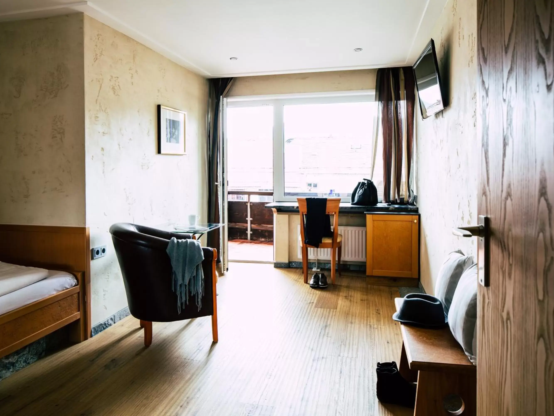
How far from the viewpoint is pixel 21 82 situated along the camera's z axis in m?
3.03

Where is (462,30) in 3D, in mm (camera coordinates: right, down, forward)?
(1131, -1086, 2523)

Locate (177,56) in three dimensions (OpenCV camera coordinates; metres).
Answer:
(-1.00, -1.53, 4.09)

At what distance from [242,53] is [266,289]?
2429 millimetres

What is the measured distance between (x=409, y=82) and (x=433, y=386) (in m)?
3.84

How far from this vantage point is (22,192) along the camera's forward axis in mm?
3068

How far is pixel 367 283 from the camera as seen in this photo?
14.9ft

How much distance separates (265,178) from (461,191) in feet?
13.7

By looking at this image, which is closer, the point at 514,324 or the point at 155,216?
the point at 514,324

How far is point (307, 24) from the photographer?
10.9ft

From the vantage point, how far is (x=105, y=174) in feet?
10.4

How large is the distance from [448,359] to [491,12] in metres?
1.30

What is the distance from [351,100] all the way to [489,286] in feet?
14.3

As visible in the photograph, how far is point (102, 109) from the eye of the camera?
3.12 metres

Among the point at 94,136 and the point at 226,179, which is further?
the point at 226,179

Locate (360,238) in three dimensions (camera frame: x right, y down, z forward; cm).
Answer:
(100, 36, 493)

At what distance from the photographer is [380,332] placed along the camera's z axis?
3.16 m

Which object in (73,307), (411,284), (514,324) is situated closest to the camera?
(514,324)

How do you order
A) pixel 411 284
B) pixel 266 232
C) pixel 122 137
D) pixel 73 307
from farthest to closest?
pixel 266 232 > pixel 411 284 > pixel 122 137 > pixel 73 307

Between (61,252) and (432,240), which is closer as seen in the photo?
(61,252)

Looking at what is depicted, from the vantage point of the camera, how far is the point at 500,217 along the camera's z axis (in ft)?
3.16

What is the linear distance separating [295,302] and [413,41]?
105 inches

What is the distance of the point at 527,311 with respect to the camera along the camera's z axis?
32.2 inches
